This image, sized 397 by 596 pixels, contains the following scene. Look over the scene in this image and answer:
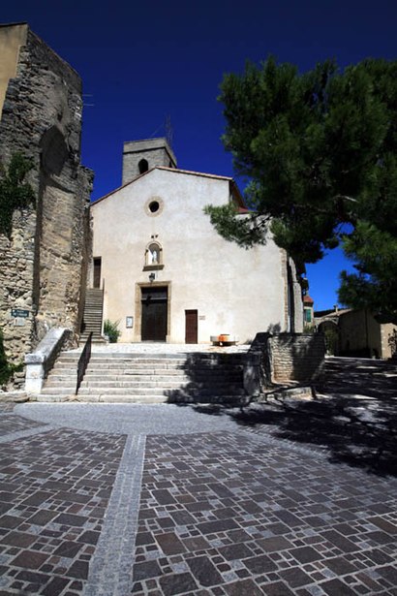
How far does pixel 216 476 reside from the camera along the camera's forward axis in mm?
3480

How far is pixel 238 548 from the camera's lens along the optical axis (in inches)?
88.7

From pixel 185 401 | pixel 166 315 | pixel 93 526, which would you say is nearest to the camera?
pixel 93 526

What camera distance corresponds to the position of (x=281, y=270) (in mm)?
16781

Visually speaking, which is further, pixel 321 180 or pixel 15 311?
pixel 15 311

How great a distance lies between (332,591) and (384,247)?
408 centimetres

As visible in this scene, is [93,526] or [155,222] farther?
[155,222]

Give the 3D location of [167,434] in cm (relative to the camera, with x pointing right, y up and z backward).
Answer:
(-46, -198, -505)

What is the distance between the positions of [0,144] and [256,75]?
6.98 meters

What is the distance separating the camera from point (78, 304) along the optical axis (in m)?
12.3

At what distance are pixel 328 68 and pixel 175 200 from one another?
13244mm

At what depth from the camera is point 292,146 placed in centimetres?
567

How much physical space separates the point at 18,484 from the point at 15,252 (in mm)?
7372

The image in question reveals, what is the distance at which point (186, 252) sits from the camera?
18.6 m

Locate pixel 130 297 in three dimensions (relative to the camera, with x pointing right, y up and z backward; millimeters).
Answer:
(-3785, 54, -19281)

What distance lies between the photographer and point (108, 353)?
1026cm

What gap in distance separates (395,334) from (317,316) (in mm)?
23827

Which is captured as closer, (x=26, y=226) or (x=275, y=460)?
(x=275, y=460)

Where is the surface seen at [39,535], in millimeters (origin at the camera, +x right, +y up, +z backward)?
(-1073, -1599, -2344)

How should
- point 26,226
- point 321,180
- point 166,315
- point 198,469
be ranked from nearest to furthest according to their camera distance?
point 198,469, point 321,180, point 26,226, point 166,315

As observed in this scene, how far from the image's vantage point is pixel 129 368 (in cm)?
936

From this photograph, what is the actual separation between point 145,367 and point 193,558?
7.44 metres

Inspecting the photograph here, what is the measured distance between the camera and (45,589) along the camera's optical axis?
72.6 inches
